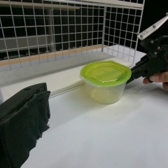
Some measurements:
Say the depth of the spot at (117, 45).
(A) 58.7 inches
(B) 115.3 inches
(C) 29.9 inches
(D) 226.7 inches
(C)
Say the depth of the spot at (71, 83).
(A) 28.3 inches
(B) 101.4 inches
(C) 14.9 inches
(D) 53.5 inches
(C)
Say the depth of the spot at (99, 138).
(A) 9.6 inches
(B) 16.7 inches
(A)
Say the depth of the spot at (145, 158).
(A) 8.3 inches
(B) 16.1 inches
(A)
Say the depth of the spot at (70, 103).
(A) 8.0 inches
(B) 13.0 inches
(B)
